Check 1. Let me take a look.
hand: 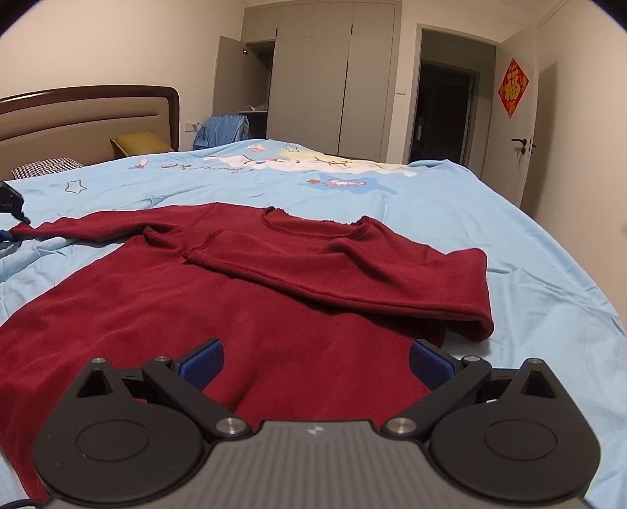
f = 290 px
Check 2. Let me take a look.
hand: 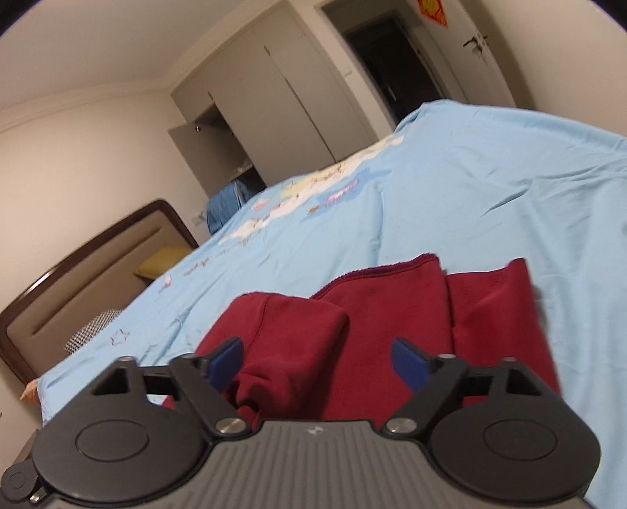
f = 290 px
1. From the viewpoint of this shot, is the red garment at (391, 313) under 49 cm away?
yes
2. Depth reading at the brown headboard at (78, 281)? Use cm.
about 140 cm
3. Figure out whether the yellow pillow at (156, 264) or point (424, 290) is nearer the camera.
point (424, 290)
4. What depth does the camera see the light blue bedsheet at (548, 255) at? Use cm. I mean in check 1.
about 43 cm
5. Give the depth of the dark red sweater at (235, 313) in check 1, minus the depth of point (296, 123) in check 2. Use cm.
-244 cm
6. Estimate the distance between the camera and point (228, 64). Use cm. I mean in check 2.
about 247 cm
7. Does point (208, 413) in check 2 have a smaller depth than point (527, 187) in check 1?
yes
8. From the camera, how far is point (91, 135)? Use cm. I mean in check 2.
about 183 cm
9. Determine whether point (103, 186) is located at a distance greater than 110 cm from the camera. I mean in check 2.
yes
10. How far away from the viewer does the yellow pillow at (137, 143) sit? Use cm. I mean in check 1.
about 153 cm
